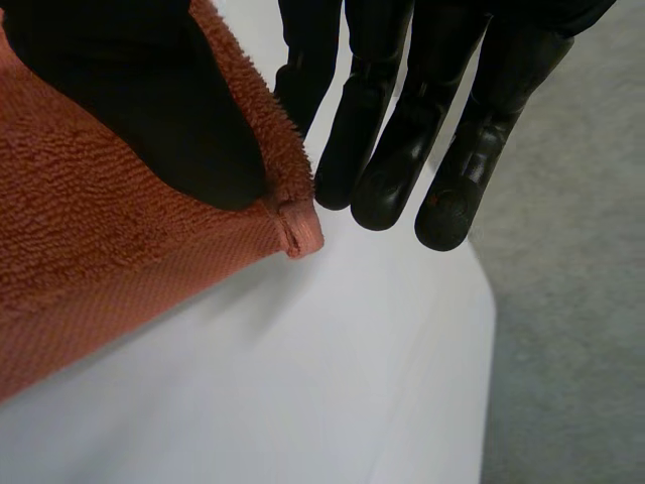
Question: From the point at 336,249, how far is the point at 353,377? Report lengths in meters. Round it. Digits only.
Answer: 0.07

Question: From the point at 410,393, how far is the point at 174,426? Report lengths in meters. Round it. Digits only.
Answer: 0.17

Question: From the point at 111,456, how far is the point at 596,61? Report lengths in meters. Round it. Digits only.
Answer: 0.59

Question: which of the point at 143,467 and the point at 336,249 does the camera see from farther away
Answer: point at 336,249

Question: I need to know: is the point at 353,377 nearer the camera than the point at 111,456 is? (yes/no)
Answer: No

